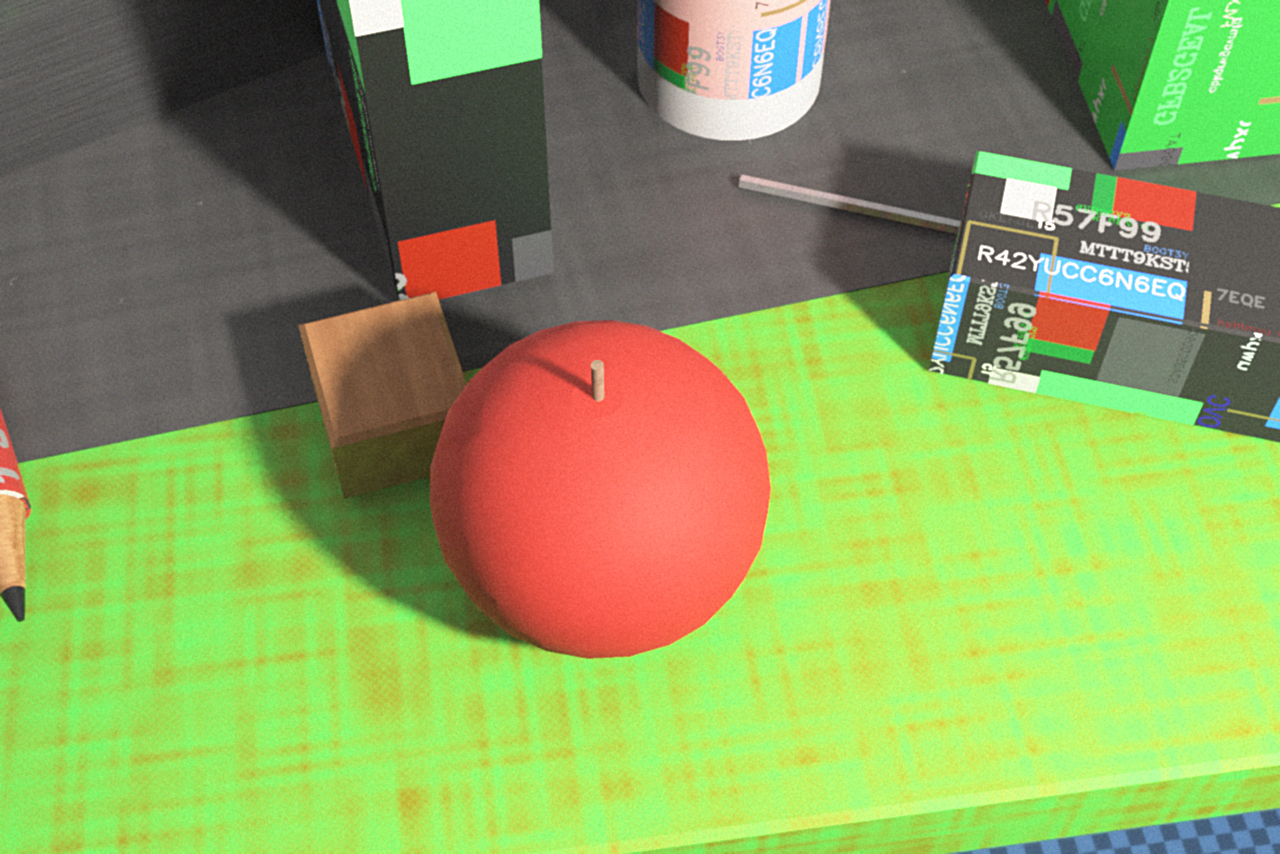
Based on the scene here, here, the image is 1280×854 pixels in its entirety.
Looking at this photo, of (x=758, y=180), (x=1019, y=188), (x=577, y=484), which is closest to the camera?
(x=577, y=484)

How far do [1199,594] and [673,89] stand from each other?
189 millimetres

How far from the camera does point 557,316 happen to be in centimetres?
44.4

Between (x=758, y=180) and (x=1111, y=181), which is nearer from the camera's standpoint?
(x=1111, y=181)

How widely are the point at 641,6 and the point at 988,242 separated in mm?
119

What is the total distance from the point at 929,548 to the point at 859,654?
0.108 feet

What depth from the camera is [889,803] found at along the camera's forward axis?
1.212 ft

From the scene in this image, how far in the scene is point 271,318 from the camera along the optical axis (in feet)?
1.46

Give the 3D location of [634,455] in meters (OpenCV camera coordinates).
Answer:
(-0.001, 0.006, 0.342)

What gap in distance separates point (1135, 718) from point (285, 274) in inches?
9.22

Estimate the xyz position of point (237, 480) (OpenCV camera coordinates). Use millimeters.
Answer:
(-95, 13, 416)

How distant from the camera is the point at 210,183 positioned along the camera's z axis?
0.47 m

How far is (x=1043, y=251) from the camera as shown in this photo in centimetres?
40.9

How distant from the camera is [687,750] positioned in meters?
0.38

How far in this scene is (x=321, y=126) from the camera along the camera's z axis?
1.584 ft

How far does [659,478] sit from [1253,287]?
155mm

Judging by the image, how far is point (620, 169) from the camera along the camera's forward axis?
47.4cm

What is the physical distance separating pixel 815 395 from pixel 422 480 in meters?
0.10

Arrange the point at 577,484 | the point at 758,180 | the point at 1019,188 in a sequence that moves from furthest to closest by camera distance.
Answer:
the point at 758,180
the point at 1019,188
the point at 577,484

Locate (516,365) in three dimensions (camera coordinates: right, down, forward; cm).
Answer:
(-2.5, -1.3, 35.8)

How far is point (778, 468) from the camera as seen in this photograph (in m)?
0.42
